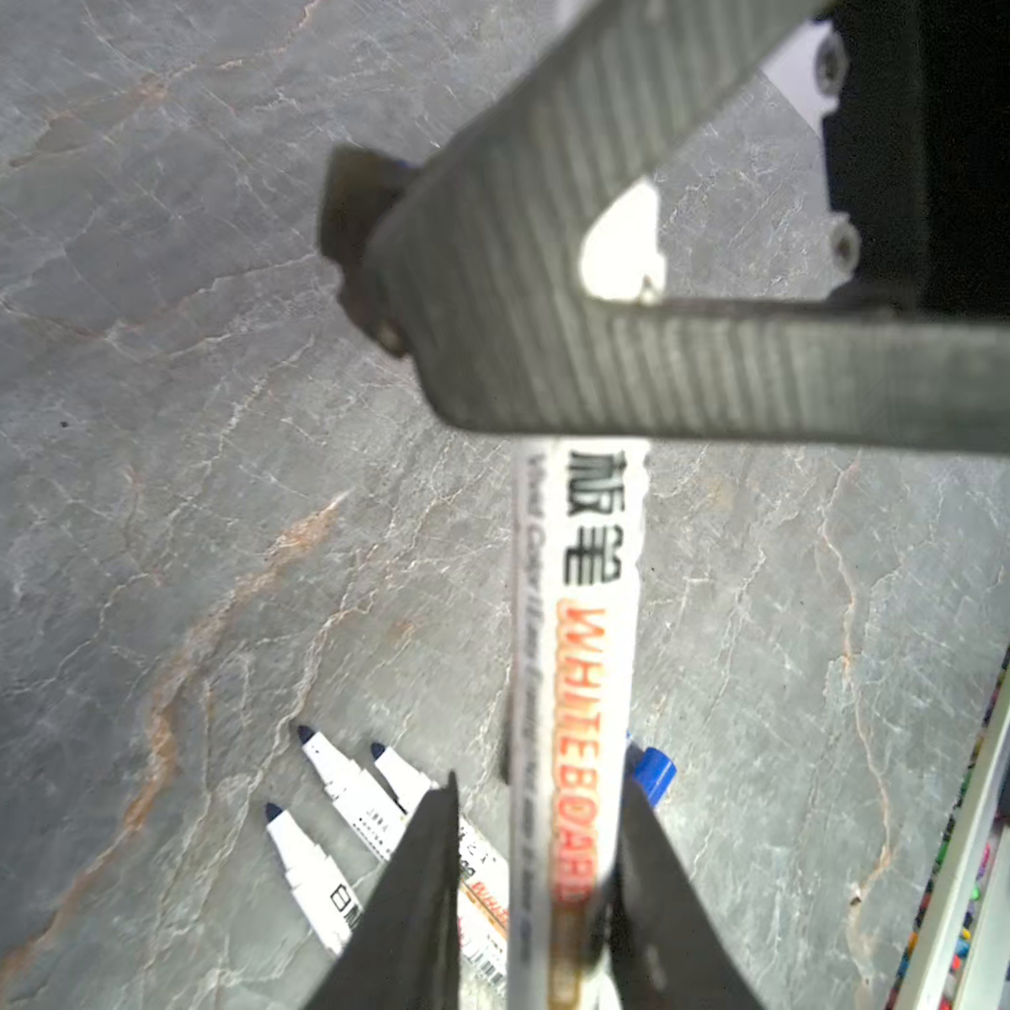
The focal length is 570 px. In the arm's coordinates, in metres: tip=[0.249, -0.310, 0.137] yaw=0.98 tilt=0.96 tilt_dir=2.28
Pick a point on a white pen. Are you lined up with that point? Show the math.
White pen: pixel (322, 892)
Where the gripper would land if lowered vertically: (516, 826)
Error right in the image ≈ -0.020 m
Error up in the image ≈ -0.023 m
Image right, in the arm's axes = (cos(yaw), sin(yaw)) = (cos(0.98), sin(0.98)) = (0.557, 0.830)
Image up, in the arm's axes = (-sin(yaw), cos(yaw)) = (-0.830, 0.557)
Move = error right × image right + error up × image up = -0.020 × (0.557, 0.830) + (-0.023) × (-0.830, 0.557) = (0.008, -0.029) m
Goal = tip + move = (0.249, -0.310) + (0.008, -0.029) = (0.257, -0.339) m
Length of the move = √(0.008² + (-0.029)²) = 0.030 m
Lined up (within 0.02 m)? 0.030 ≥ 0.02, so no
